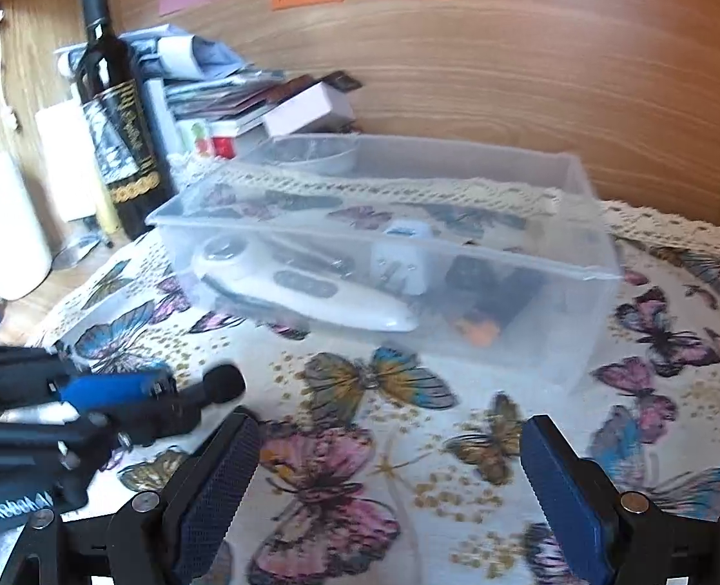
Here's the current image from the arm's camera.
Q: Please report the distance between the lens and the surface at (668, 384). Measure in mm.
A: 172 mm
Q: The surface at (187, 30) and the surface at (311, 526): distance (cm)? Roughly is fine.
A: 55 cm
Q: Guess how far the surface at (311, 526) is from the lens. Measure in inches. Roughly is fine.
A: 6 in
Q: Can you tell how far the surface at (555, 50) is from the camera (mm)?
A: 301 mm
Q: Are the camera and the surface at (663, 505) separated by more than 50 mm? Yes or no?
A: Yes
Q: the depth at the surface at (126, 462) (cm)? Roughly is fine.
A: 17 cm
